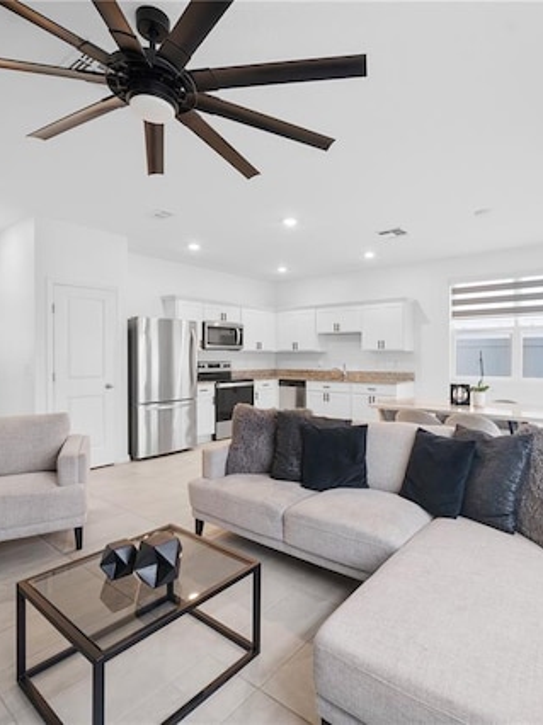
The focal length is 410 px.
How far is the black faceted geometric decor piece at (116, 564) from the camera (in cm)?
162.9
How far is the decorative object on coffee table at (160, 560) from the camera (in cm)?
159.8
